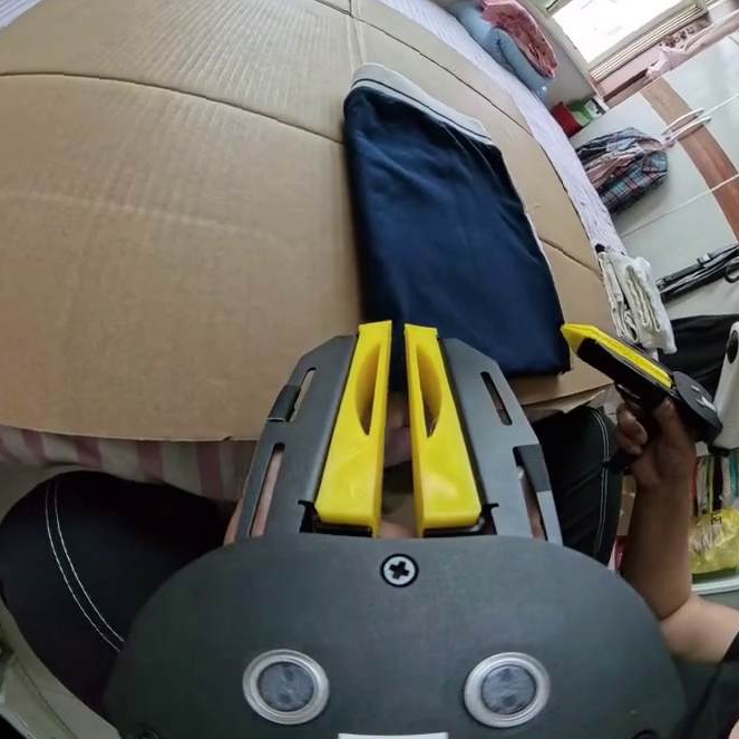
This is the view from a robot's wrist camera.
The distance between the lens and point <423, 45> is 0.51 m.
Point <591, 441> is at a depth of 0.48 m.
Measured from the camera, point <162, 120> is 0.16 m away.
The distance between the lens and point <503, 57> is 1.07 m.
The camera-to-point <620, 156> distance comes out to 1.38 m.
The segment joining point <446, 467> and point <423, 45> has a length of 0.96 m.
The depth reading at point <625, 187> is 1.45 m.
